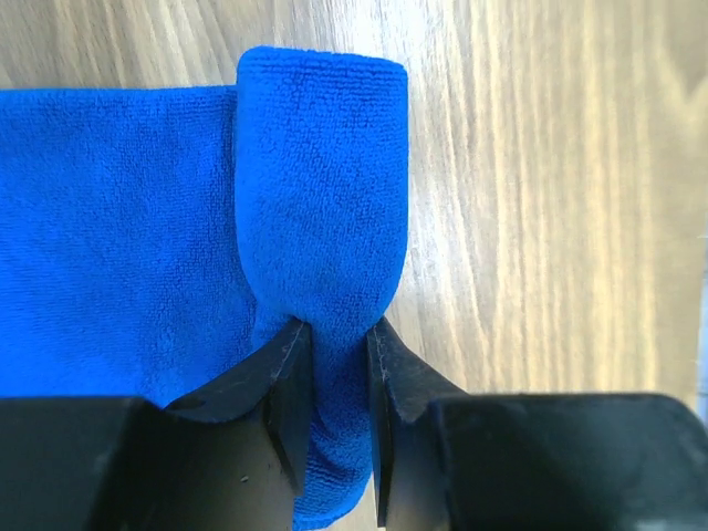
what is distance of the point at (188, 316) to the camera 15.0 cm
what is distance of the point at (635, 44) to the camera 16.4 cm
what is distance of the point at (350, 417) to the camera 13.5 cm
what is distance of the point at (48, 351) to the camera 14.4 cm
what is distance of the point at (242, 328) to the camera 15.3 cm
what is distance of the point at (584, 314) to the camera 18.9 cm
